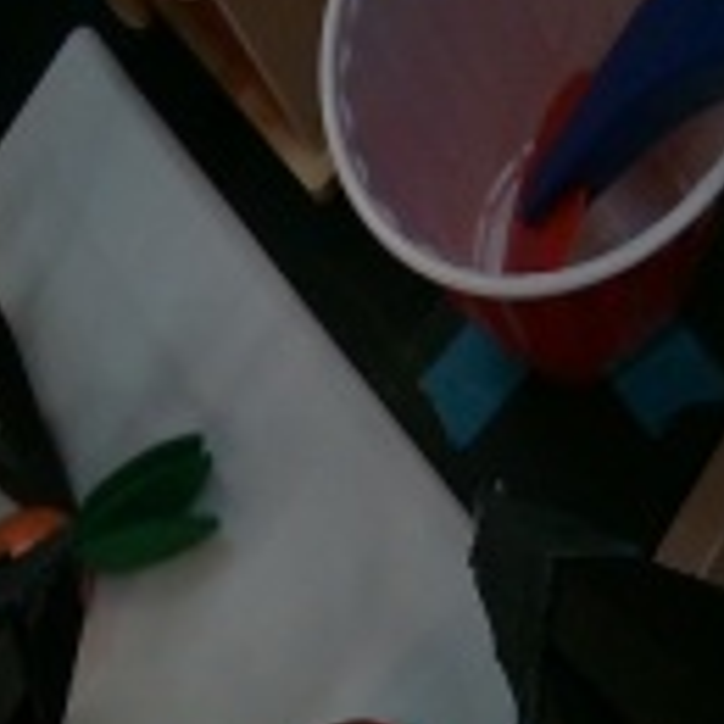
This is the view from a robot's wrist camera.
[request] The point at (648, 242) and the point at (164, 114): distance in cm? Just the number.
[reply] 24.5
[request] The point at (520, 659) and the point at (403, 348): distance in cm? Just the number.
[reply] 17.8
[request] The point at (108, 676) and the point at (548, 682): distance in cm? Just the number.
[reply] 22.5
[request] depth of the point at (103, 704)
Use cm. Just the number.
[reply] 30.7
